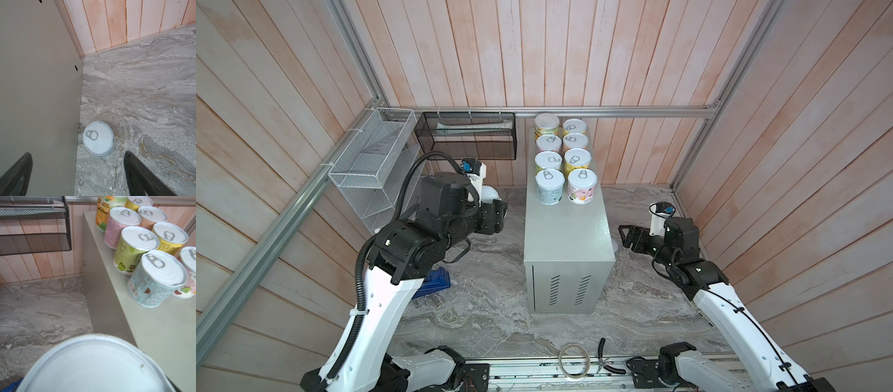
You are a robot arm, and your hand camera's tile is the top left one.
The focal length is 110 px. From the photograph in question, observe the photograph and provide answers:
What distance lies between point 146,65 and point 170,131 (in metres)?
0.209

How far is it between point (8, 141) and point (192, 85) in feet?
1.426

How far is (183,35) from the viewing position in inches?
17.20

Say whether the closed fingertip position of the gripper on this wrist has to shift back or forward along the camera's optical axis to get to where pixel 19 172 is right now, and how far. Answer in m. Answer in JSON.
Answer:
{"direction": "back", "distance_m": 0.028}

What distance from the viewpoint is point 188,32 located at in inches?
17.22

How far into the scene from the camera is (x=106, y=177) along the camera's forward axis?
0.283 m

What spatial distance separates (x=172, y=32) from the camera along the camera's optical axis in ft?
1.495

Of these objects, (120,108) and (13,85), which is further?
(120,108)

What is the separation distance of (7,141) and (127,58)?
442mm

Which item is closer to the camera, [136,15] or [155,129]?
[155,129]

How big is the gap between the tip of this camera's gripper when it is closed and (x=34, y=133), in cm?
11.5

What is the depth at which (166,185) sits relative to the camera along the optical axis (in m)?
0.262

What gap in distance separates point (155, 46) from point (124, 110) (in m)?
0.261

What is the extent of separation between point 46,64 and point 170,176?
0.345m

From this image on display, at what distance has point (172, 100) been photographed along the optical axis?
0.341m

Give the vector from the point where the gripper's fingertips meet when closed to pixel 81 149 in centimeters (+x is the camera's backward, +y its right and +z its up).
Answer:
(-23.2, -3.1, -9.5)

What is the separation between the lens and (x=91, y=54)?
522 mm

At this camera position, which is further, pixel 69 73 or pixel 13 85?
pixel 69 73

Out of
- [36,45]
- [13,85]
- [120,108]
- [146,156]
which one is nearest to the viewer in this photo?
[13,85]

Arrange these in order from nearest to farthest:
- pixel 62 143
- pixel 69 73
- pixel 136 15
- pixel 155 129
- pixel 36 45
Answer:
pixel 36 45, pixel 62 143, pixel 155 129, pixel 69 73, pixel 136 15

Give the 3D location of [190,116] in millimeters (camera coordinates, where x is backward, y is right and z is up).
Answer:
(-315, 214, -41)

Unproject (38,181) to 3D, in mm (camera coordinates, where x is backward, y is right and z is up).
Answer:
(-167, -99, -129)

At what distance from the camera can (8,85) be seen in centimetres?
13.0

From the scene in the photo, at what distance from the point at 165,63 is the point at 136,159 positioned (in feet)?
1.278

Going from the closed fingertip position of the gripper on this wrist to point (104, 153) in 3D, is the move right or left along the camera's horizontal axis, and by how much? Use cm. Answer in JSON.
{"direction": "right", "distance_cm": 3.2}

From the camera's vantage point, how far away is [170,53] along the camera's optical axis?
41.4 centimetres

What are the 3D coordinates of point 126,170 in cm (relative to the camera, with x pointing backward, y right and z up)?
(-10.0, 2.2, -5.7)
